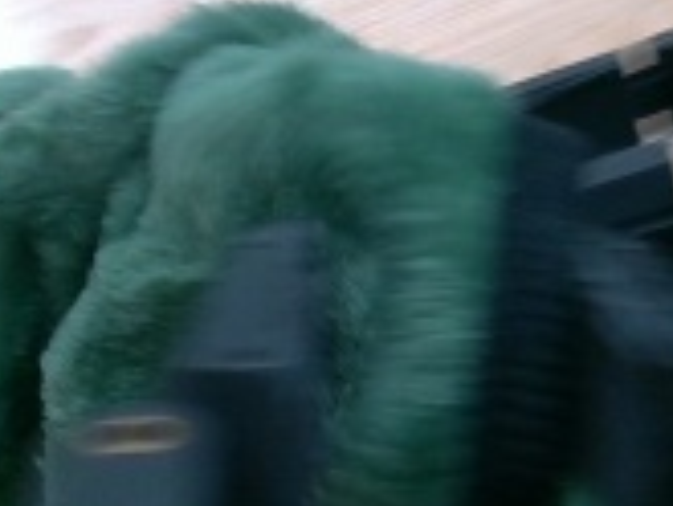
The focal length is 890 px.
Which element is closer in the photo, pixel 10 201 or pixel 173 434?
pixel 173 434

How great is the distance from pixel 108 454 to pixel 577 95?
0.135 meters

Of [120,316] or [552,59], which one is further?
[552,59]

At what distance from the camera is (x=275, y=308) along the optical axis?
8.9 cm

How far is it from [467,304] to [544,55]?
249 mm

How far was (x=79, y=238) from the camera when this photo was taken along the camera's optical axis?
0.152m

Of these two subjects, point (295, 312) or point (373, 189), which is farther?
point (373, 189)

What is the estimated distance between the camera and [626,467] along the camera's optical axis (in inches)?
3.29

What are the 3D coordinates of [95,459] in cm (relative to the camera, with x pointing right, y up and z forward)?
(-2.0, -1.7, 7.1)

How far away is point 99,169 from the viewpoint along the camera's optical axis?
0.484ft

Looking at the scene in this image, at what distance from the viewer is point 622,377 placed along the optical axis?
3.28 inches

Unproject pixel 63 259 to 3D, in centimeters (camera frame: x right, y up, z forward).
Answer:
(-4.8, -0.1, 15.5)

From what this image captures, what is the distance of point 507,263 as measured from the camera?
107mm

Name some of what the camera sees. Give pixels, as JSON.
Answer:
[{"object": "cloth", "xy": [99, 246]}]

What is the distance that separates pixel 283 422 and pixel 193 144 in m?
0.063

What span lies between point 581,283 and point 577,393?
12mm

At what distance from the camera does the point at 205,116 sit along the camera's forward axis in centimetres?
13.1

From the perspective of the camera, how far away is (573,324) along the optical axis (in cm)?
9.9
